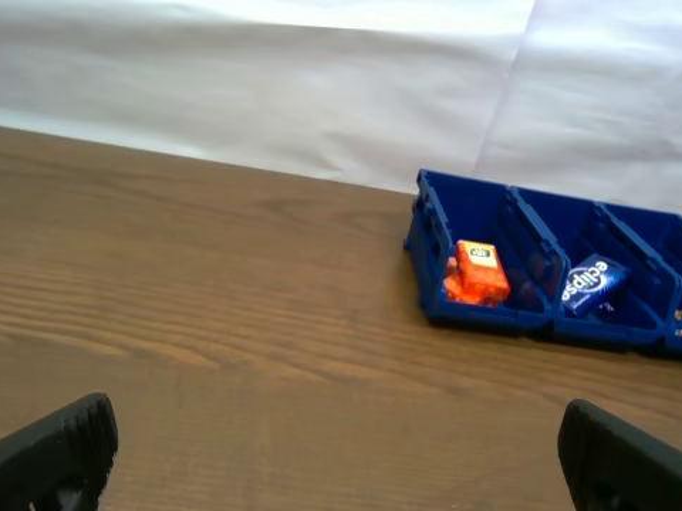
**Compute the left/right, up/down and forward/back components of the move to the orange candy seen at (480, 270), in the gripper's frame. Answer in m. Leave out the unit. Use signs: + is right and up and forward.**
(0.113, -0.113, 0.285)

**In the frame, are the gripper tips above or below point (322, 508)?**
Above.

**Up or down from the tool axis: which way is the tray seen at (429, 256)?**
down

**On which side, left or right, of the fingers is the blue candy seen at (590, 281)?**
right

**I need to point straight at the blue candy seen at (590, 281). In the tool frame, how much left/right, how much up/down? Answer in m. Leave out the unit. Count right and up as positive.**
(0.212, -0.126)

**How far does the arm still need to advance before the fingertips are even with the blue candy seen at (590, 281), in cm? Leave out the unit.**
29.4

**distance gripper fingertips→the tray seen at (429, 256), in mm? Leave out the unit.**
330

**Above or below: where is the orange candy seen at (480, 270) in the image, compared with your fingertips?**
Above.

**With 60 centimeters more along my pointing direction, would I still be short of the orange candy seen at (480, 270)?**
No.

